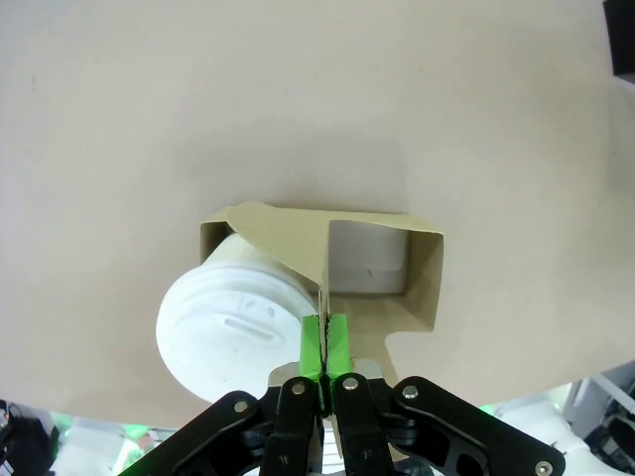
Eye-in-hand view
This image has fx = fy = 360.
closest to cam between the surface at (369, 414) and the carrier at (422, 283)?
Of the surface at (369, 414) and the carrier at (422, 283), the shallower in depth is the surface at (369, 414).
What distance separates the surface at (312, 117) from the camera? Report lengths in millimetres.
Seen from the camera, the surface at (312, 117) lies at a depth of 316 millimetres.
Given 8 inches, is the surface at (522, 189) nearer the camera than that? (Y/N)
N
